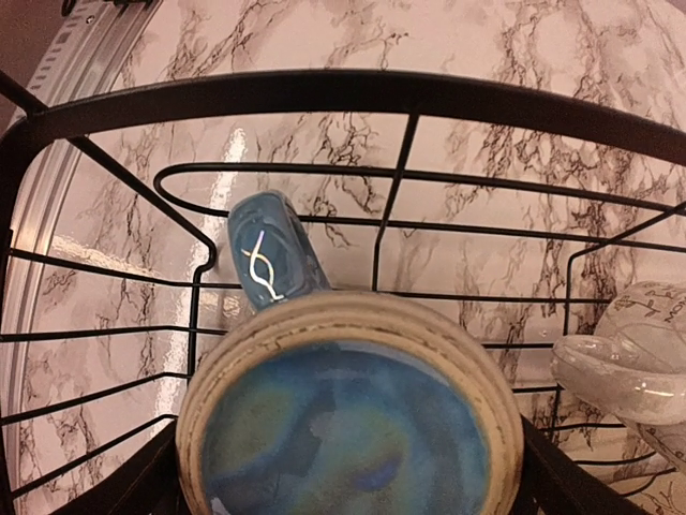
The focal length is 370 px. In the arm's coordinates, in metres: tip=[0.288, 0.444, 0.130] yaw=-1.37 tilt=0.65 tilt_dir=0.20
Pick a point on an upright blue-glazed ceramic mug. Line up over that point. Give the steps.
Upright blue-glazed ceramic mug: pixel (348, 430)
Where the gripper would land: (343, 439)
Error right in the picture ≈ 0.001 m
Error up in the picture ≈ 0.010 m
Picture right, in the arm's axes = (cos(yaw), sin(yaw)) = (cos(-1.37), sin(-1.37)) = (0.199, -0.980)
Picture up, in the arm's axes = (-sin(yaw), cos(yaw)) = (0.980, 0.199)
Move = error right × picture right + error up × picture up = 0.001 × (0.199, -0.980) + 0.010 × (0.980, 0.199) = (0.010, 0.001) m
Target = tip + move = (0.288, 0.444) + (0.010, 0.001) = (0.298, 0.445) m
Length of the move = √(0.010² + 0.001²) = 0.010 m
Already lined up (within 0.02 m)? 0.010 < 0.02, so yes
